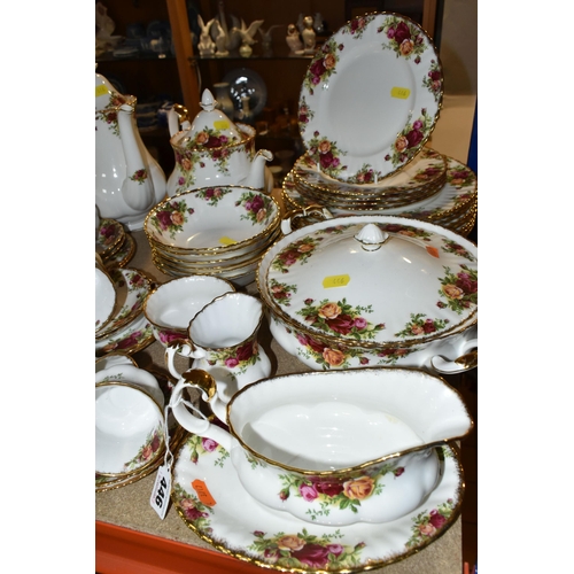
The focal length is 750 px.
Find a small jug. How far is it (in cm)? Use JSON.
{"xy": [225, 344], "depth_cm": 72.9}
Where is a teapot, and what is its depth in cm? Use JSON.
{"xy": [123, 161], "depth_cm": 95.2}
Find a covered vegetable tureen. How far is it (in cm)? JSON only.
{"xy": [372, 292], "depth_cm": 68.0}
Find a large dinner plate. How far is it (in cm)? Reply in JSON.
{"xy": [371, 98], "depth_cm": 88.7}
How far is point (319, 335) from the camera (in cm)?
66.1
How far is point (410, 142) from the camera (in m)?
0.85
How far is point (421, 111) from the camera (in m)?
0.84
